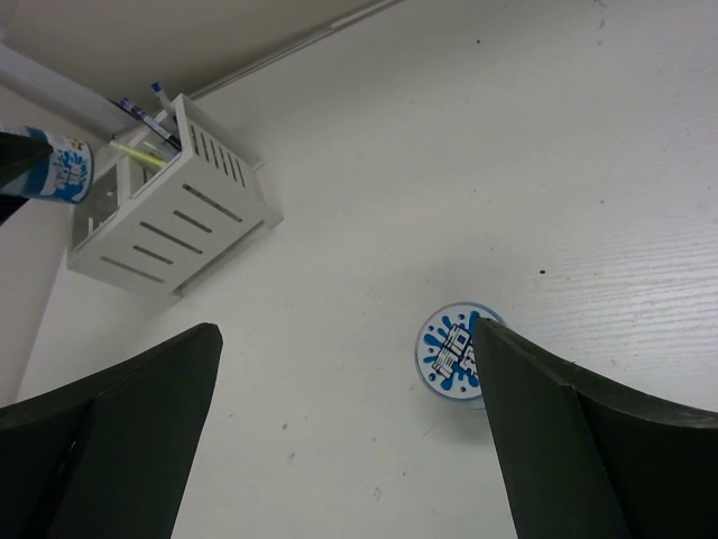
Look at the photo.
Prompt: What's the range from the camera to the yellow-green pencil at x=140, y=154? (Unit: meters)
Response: 0.464 m

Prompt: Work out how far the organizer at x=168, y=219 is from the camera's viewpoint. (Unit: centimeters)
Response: 44.9 cm

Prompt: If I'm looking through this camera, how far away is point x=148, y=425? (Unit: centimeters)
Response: 9.9 cm

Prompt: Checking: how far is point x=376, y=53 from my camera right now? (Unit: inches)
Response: 20.6 in

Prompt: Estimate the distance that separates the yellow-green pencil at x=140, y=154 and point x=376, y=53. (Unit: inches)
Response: 11.4 in

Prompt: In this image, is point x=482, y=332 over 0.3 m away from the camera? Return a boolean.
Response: false

